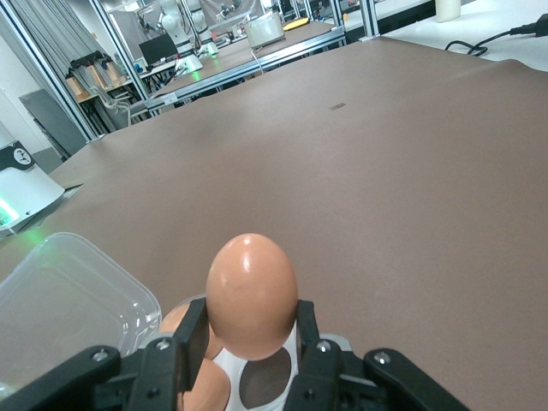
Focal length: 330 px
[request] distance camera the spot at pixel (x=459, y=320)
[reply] 21.4 cm
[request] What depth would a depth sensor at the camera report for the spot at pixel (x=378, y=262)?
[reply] 27.8 cm
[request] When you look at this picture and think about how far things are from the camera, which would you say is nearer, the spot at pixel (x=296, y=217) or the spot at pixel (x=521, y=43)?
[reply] the spot at pixel (x=296, y=217)
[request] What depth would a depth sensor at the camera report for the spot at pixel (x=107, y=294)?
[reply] 23.2 cm
